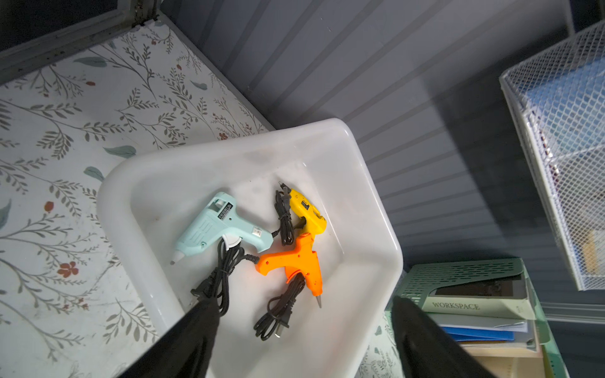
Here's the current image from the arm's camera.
Question: Answer right or left: which side of the gripper is the yellow glue gun @ x=316, y=225 on in the image?
Answer: right

Question: Is the yellow glue gun @ x=316, y=225 sitting left or right of the pale blue glue gun @ x=217, y=222 in the photo?
Answer: right

Question: Straight-line distance from the fingertips of the gripper to the orange glue gun @ x=299, y=260: at most 0.6 meters?
Answer: yes

